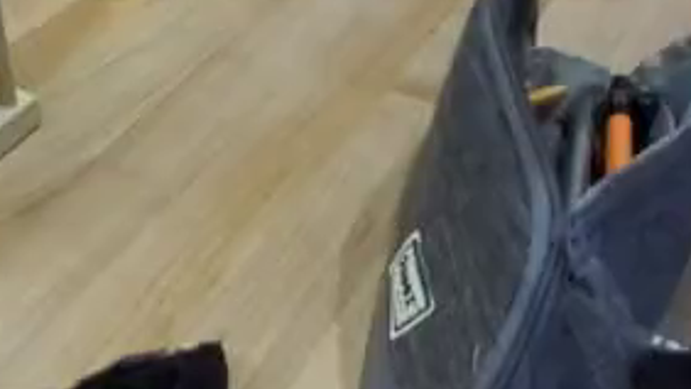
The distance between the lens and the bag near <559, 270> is 268 millimetres.
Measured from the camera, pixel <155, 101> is 443 millimetres away.
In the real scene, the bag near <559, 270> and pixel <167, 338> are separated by 147 millimetres, point to point.
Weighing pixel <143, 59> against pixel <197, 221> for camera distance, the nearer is pixel <197, 221>.
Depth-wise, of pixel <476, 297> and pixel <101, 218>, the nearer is pixel <476, 297>.
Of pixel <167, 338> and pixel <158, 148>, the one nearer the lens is pixel <167, 338>.
